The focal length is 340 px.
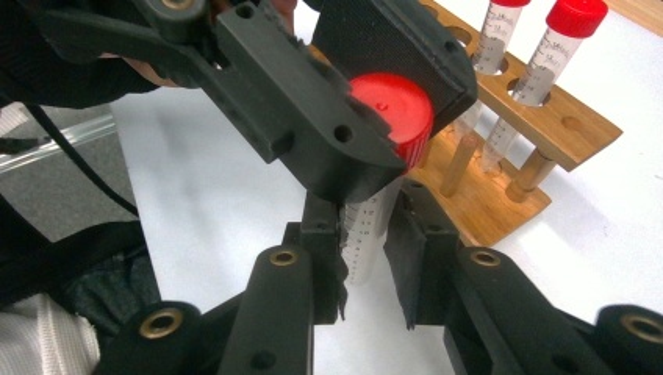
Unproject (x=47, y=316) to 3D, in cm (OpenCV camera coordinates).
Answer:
(-21.1, 9.7, 25.2)

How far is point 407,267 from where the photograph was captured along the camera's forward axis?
0.273ft

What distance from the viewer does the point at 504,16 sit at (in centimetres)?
17.3

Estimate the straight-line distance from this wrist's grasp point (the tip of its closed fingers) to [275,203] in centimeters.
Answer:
15.0

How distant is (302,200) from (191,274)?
0.299ft

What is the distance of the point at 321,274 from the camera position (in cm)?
7.7

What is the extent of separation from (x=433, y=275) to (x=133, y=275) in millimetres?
303

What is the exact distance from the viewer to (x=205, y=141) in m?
0.287

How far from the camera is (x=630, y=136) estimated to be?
272 mm

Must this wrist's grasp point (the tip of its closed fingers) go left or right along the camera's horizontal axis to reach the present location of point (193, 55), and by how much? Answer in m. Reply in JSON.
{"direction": "left", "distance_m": 0.034}

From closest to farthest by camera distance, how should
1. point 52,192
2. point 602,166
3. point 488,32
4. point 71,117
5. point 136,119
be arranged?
point 488,32
point 602,166
point 136,119
point 52,192
point 71,117

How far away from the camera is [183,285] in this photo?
22.3 centimetres

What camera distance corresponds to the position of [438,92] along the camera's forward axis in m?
0.070

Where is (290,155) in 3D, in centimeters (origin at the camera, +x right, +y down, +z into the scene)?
(-0.8, -0.6, 6.6)

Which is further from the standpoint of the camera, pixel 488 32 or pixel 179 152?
pixel 179 152

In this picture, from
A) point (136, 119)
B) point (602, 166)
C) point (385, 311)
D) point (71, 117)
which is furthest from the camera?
point (71, 117)

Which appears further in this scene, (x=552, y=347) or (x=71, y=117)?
(x=71, y=117)

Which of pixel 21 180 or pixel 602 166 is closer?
pixel 602 166

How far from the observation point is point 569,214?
0.785 ft

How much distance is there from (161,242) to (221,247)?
0.143 feet

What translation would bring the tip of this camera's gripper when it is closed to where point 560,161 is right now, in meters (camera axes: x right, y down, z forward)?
(0.106, -0.019, 0.056)

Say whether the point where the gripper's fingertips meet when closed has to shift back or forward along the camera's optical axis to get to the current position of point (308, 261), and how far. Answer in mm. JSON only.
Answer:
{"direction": "back", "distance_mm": 42}

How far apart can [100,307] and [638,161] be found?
0.438 metres

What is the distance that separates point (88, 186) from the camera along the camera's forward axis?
42.16 inches

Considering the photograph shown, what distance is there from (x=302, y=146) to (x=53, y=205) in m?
1.296

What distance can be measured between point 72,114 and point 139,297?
1.262m

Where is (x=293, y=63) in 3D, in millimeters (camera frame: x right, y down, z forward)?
(-6, -21, 56)
